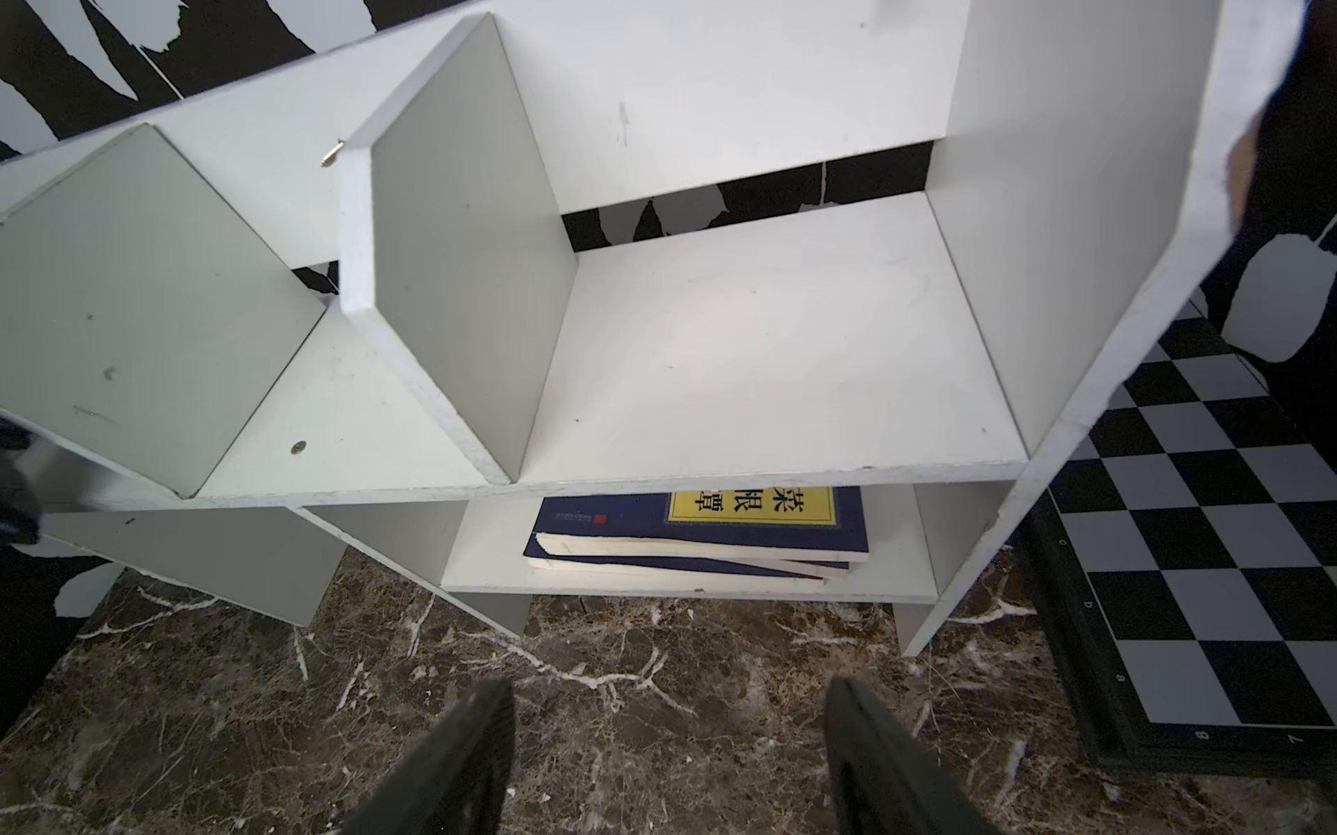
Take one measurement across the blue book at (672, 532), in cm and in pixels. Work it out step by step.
Real size ≈ 18.4 cm
Opposite edges: (535, 534), (865, 531)
Size in the image = √((865 - 535)² + (534 - 531)²) = 330 px
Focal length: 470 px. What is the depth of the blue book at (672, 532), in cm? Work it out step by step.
Distance = focal length · real size / size in the image = 470 · 18.4 / 330 = 26.2 cm
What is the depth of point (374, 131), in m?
0.131
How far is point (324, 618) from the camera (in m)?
0.478
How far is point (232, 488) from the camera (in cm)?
23.9
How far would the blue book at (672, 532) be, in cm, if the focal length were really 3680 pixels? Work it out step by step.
Distance = focal length · real size / size in the image = 3680 · 18.4 / 330 = 205.2 cm
